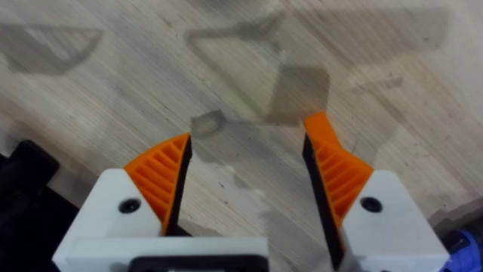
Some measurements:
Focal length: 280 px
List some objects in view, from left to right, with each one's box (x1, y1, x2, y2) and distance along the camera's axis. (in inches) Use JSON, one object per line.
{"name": "black plastic object", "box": [303, 134, 344, 271], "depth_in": 4.6}
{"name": "blue plastic object", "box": [441, 230, 481, 272], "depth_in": 9.9}

